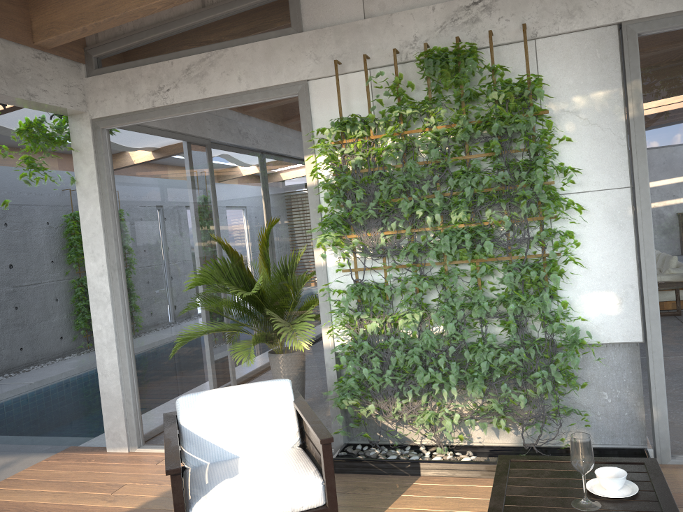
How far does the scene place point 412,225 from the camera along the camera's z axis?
398 centimetres

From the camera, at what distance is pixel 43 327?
31.9 ft

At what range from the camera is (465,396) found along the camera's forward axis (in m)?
3.96

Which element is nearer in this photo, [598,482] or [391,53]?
[598,482]

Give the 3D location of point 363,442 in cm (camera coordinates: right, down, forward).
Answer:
(16, 133, 440)

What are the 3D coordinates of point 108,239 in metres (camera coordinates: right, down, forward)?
(-1.84, -0.13, 4.89)

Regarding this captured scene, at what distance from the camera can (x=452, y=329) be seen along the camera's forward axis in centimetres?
388

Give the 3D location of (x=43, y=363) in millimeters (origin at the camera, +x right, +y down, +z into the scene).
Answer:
(-4636, 1676, 9675)

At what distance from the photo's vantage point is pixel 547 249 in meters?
3.88

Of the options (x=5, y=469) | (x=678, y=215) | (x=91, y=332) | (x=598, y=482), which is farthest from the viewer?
(x=91, y=332)

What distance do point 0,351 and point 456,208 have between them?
7758 mm

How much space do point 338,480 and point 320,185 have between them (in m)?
1.91

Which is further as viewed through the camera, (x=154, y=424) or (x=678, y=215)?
(x=154, y=424)

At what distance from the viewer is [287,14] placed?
14.2 ft

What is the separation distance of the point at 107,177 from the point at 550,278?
338 cm

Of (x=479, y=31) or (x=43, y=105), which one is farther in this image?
(x=43, y=105)

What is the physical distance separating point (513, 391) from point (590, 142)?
1599 mm

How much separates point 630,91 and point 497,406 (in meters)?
2.05

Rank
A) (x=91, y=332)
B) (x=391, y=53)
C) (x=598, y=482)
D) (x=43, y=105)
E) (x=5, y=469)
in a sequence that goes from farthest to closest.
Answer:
(x=91, y=332), (x=5, y=469), (x=43, y=105), (x=391, y=53), (x=598, y=482)

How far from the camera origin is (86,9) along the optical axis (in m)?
4.19

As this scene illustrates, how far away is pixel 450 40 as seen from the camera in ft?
12.9

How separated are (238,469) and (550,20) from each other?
3.15 metres

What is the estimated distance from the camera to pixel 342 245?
13.7ft
